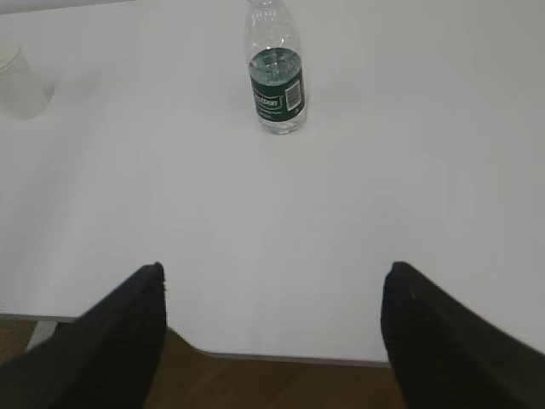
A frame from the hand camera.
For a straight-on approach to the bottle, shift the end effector 0.010 m right and 0.029 m up.
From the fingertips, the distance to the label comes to 0.364 m.
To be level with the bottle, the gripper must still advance 0.343 m.
